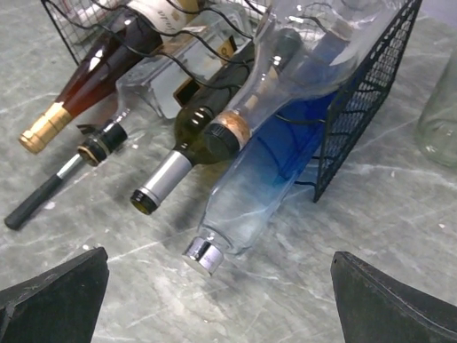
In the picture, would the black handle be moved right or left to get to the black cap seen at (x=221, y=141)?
right
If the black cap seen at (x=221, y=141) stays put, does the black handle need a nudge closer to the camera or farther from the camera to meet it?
closer
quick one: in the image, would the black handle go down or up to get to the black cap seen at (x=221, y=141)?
up
